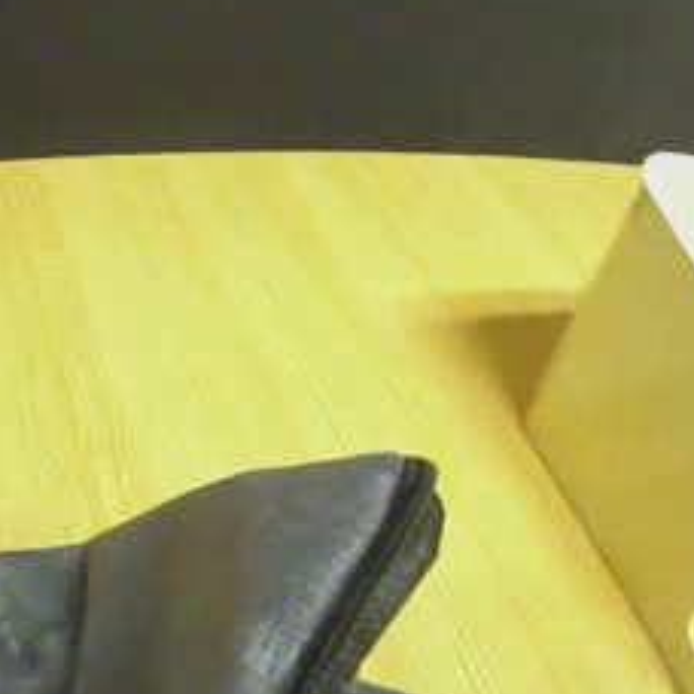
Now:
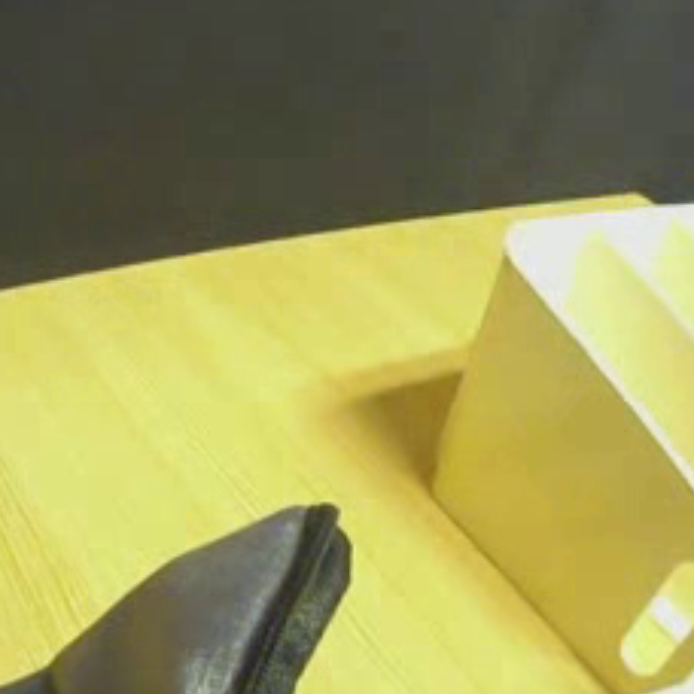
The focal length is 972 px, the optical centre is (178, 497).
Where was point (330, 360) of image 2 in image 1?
[442, 274]
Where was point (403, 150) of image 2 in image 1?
[565, 84]
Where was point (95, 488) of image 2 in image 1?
[173, 361]
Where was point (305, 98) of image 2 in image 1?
[469, 12]
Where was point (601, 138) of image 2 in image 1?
out of view
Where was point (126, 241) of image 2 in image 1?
[262, 130]
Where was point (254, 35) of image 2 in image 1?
out of view
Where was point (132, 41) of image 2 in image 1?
out of view
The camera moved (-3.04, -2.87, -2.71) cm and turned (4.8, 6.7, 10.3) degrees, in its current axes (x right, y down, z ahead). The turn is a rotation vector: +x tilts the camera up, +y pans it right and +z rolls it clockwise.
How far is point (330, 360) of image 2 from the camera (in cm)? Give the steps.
In image 1: (442, 274)
Lens distortion: too large to triangulate
Depth ≈ 72.2 cm
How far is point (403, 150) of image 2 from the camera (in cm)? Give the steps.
In image 1: (565, 84)
Lens distortion: too large to triangulate
Depth ≈ 80.6 cm
